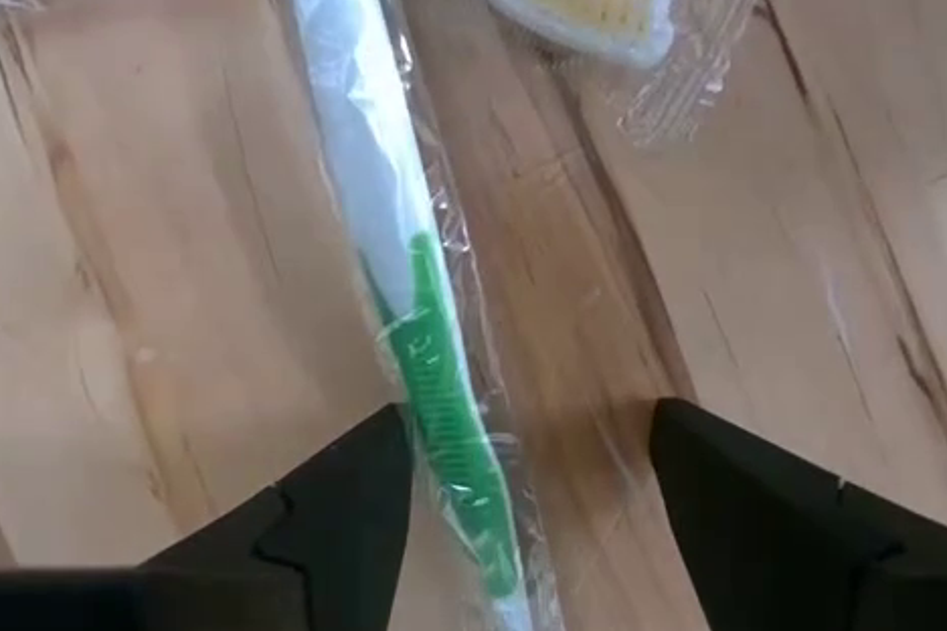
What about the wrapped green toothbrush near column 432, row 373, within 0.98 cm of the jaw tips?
No.
